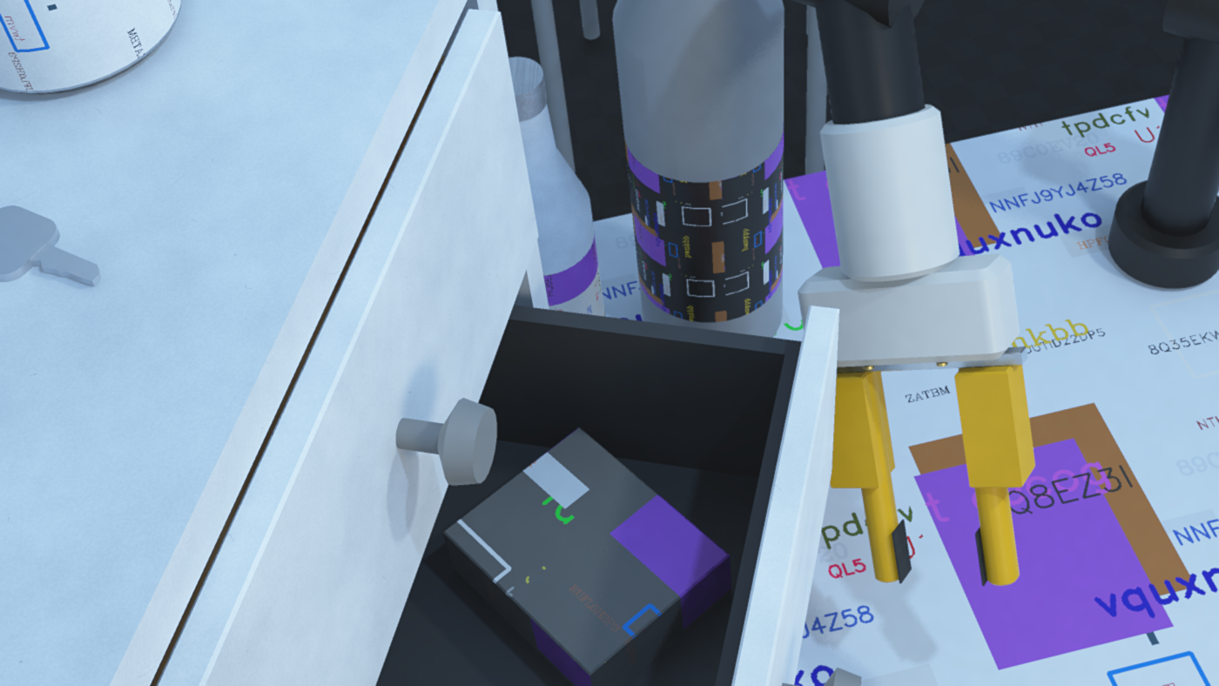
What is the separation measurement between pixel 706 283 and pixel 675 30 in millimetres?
175

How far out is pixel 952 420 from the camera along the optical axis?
89.6cm

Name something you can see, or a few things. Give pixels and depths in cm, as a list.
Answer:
- box (589, 563): 63.6 cm

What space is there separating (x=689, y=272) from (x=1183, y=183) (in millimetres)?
295

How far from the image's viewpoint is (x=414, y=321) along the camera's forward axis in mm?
486

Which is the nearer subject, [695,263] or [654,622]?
[654,622]

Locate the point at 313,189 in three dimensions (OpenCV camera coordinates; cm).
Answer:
(-8.7, -4.5, 45.3)

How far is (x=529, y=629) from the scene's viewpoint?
635 mm

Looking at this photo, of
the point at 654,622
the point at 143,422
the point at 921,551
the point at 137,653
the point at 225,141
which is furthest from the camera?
the point at 921,551

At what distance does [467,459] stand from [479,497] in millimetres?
233

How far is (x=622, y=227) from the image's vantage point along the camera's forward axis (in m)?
1.019

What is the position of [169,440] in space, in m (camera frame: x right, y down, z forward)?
(-0.114, 0.025, 0.396)

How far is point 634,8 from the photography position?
768mm

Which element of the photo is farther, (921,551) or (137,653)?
(921,551)

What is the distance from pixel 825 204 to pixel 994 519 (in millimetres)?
367

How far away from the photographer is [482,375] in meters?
0.567

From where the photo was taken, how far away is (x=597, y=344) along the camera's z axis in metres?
0.647

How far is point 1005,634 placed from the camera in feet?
2.640
